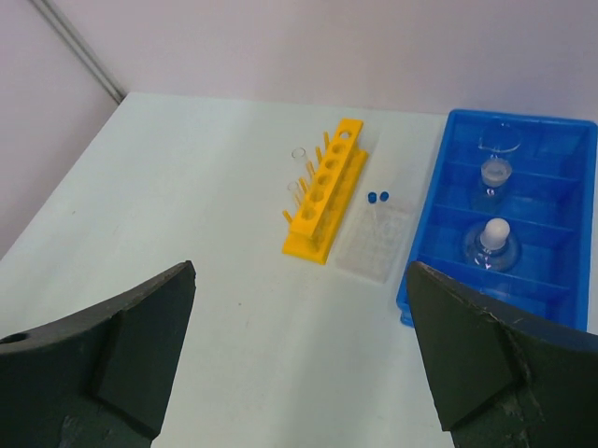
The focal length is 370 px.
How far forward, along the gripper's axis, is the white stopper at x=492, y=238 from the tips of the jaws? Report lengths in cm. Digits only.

19.2

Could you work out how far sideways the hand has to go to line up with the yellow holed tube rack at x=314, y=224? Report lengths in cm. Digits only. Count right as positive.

1.7

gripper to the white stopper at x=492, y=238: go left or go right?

right

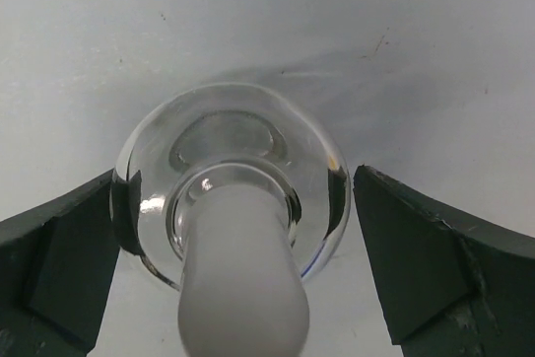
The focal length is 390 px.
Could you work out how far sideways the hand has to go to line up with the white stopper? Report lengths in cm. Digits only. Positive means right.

0.1

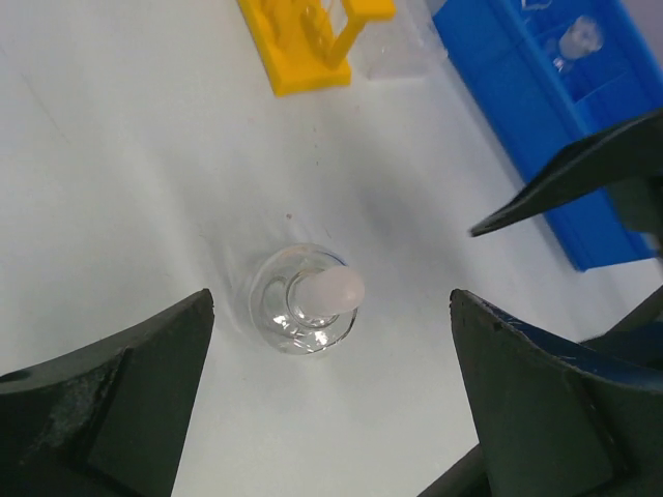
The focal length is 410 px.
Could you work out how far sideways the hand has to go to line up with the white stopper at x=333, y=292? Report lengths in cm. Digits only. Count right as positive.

0.1

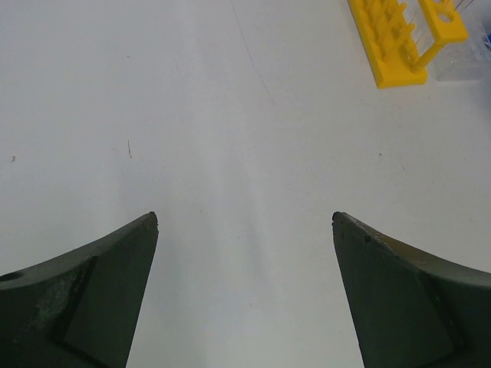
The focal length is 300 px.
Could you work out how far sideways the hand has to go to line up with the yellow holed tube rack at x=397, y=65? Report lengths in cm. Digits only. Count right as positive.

22.6

